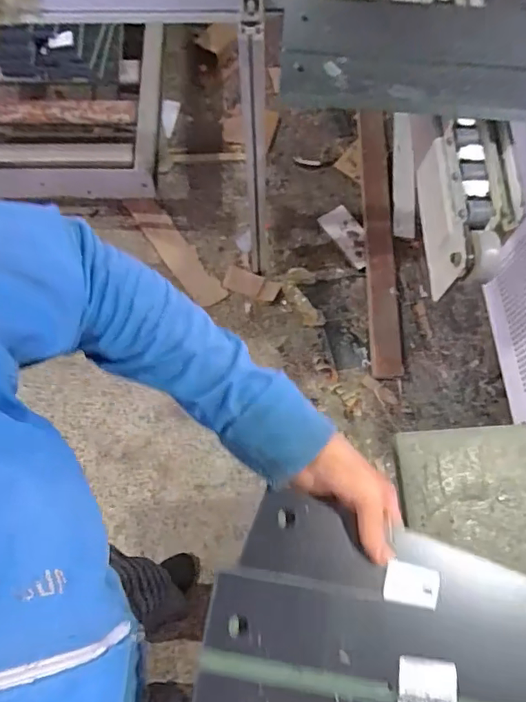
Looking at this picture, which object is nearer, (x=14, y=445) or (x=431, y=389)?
(x=14, y=445)

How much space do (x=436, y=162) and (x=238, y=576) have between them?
1.801ft

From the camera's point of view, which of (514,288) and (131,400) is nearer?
(514,288)

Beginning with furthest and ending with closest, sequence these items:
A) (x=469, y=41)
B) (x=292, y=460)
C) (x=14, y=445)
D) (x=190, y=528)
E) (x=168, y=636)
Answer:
(x=190, y=528) → (x=168, y=636) → (x=469, y=41) → (x=292, y=460) → (x=14, y=445)

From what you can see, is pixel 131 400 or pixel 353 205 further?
pixel 353 205

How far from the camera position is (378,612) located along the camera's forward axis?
1.202 ft

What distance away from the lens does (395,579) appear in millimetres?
381

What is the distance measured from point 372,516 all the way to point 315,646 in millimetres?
104

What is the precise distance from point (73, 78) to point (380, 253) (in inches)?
40.52

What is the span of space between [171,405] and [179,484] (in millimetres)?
230

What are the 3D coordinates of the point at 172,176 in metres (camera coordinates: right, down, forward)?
(-0.307, -0.582, 1.774)

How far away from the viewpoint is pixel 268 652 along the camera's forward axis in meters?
0.354

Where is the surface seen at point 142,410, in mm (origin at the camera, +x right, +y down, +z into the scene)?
(-346, 173, 1436)

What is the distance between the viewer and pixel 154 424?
4.646 ft

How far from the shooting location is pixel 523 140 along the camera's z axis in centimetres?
117.4

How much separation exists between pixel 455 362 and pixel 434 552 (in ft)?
4.133

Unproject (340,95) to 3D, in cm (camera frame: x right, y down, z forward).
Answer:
(9.0, -29.5, 62.9)

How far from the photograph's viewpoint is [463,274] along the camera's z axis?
1.953ft

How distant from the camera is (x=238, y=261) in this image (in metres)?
1.637

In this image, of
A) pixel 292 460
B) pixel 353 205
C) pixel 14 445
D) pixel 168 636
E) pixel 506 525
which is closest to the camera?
pixel 14 445

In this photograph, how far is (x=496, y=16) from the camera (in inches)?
26.68

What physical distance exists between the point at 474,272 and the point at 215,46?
1.669 m

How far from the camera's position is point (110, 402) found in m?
1.444
